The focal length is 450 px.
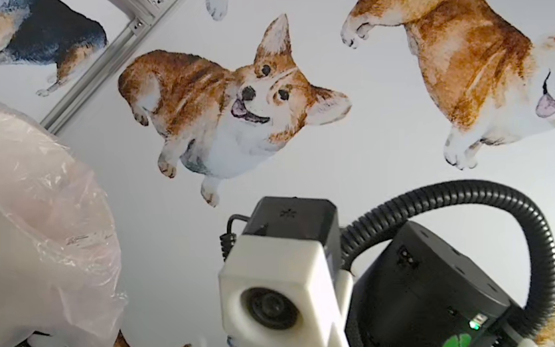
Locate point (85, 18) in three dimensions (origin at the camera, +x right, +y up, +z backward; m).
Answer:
(-0.333, 0.249, -0.723)

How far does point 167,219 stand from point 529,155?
1.936ft

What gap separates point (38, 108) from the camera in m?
0.794

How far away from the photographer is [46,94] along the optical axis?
0.783m

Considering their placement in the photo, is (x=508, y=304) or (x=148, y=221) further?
(x=148, y=221)

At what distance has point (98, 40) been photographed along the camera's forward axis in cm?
78.6

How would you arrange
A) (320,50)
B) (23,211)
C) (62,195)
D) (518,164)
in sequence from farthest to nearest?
1. (320,50)
2. (518,164)
3. (62,195)
4. (23,211)

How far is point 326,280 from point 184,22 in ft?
2.531

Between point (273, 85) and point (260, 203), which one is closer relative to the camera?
point (260, 203)

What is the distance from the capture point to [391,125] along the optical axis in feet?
2.530

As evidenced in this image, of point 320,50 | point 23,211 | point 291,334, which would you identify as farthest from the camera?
point 320,50

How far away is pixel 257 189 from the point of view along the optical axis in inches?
31.31

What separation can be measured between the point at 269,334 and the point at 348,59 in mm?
687

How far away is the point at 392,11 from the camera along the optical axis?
2.566ft

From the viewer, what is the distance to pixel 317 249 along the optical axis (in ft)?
0.470

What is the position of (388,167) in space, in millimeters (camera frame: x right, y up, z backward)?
(171, 9, -768)

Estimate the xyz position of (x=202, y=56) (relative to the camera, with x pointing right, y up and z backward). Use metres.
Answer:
(-0.146, 0.205, -0.822)

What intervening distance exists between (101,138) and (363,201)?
19.91 inches

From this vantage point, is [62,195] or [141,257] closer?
[62,195]

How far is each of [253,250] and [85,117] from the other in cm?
81.1

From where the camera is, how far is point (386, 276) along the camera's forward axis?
9.10 inches

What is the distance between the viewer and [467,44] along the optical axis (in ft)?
2.506

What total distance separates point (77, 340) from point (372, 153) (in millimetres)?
547
